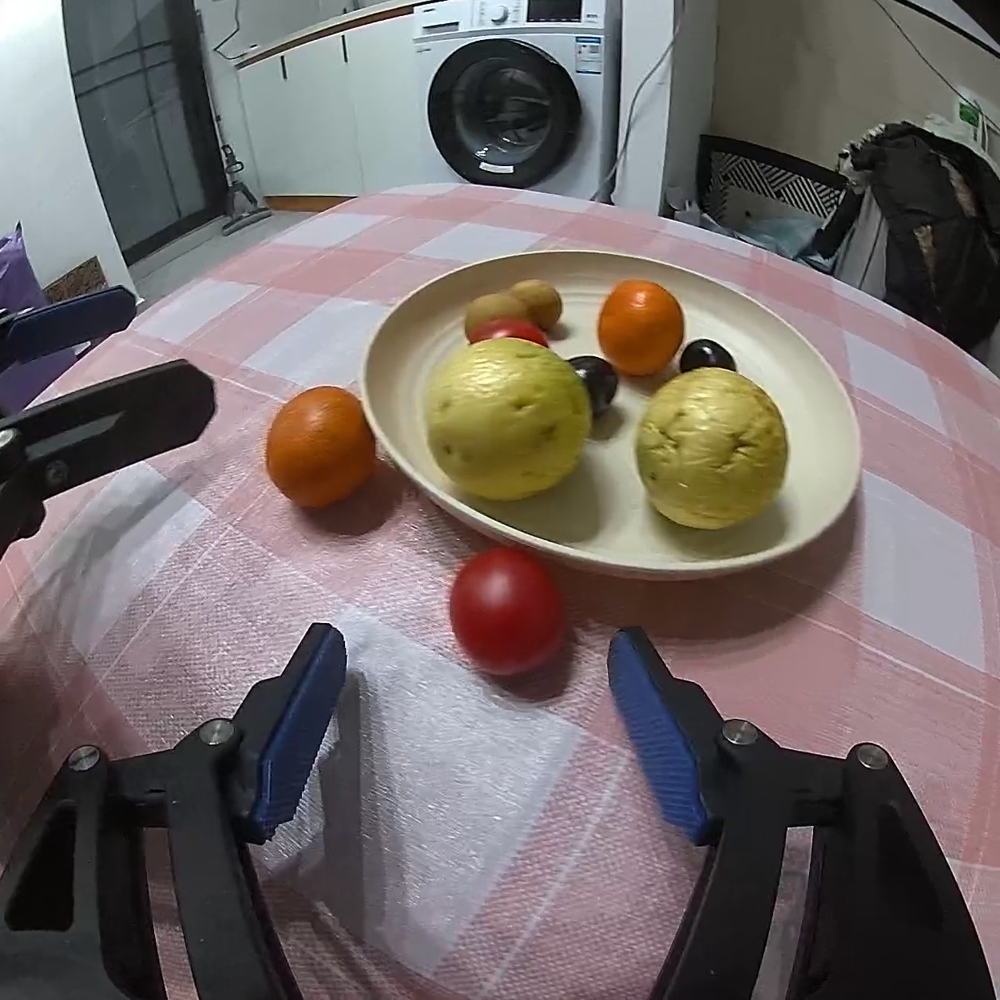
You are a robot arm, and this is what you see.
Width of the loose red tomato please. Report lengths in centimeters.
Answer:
2.8 cm
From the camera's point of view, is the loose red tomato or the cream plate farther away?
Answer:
The cream plate
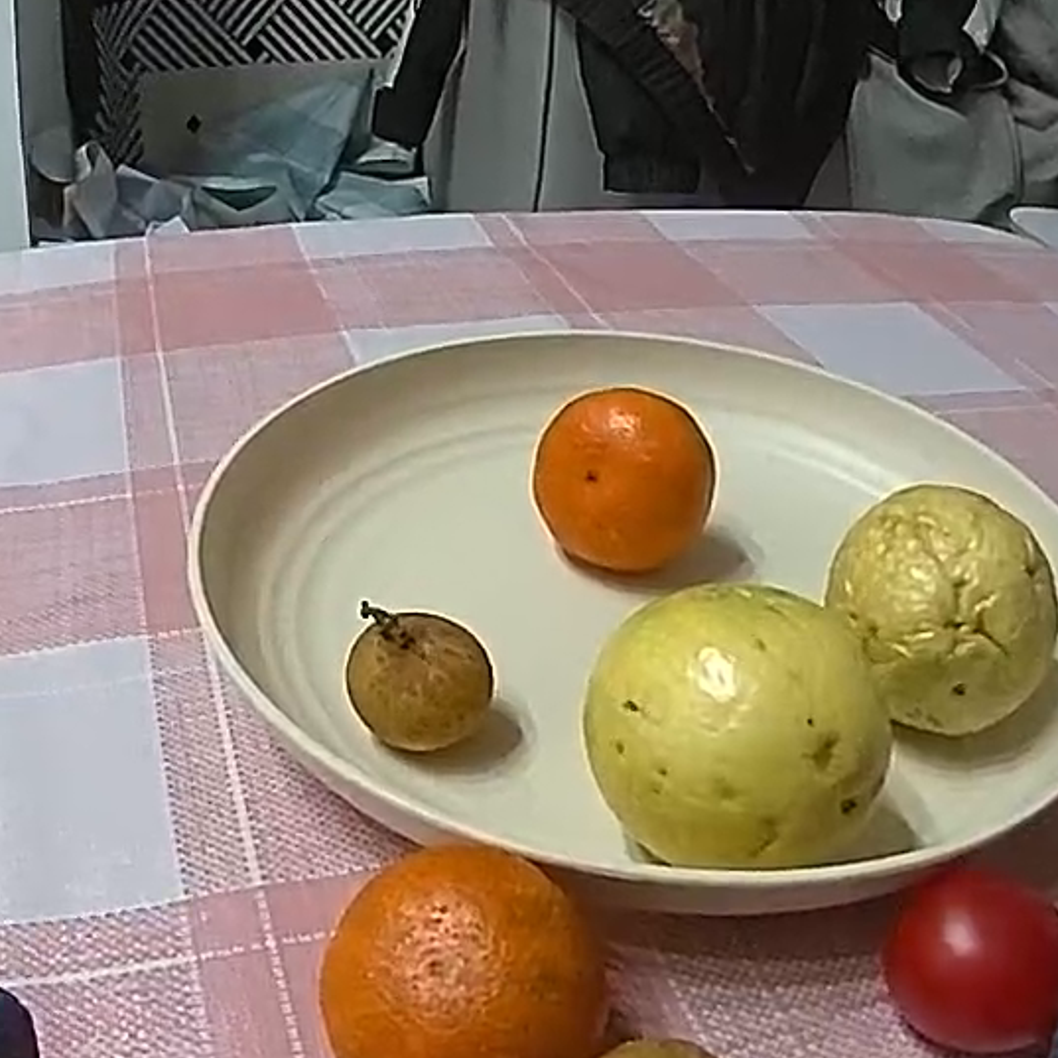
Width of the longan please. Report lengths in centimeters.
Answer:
2.7 cm
